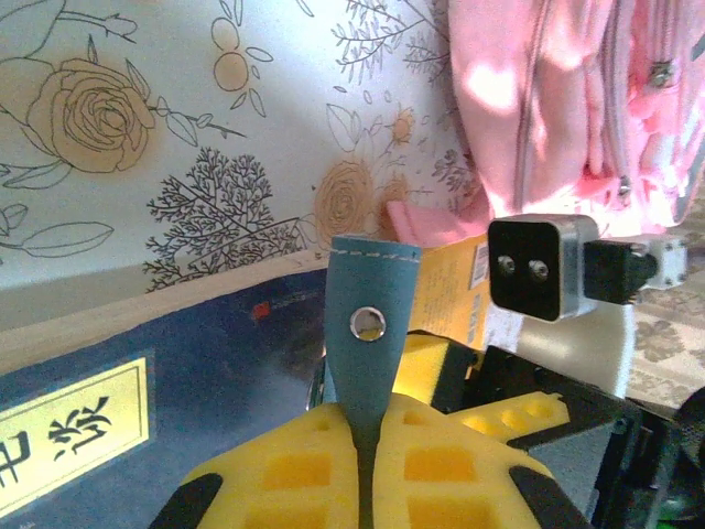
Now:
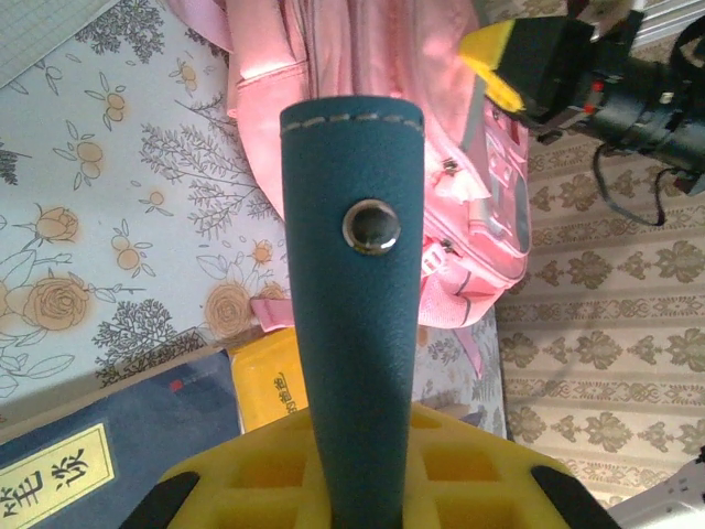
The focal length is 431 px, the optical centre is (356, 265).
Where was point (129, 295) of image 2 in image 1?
[220, 140]
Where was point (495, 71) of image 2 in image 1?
out of view
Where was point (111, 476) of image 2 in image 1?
[145, 437]
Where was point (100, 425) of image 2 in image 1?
[141, 361]
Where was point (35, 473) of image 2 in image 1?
[19, 435]
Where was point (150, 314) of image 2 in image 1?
[244, 182]
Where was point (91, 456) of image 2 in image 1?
[119, 408]
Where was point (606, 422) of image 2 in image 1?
hidden
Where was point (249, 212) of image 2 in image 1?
[406, 56]
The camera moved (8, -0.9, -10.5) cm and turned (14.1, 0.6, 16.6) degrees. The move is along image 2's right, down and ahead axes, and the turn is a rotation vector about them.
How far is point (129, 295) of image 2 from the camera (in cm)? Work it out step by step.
Same point in image 1: (220, 140)
Lens distortion: small
Without the rotation = (220, 140) rotated by (-14.1, -0.6, -16.6) degrees = (205, 291)
Shift in x = 205 - 129 = 76 px
Pixels from centre = 205 - 356 = -151 px
Depth = (focal length * move right - pixels from centre * move ahead) / shift = (431 * 8 - (-151) * (-10.5)) / 76 = (3448 - 1585.5) / 76 = 1862.5 / 76 = 24.5 cm
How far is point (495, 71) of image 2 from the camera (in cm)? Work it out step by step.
Same point in image 1: out of view, so can't triangulate
Depth by eye ≈ 29.1 cm
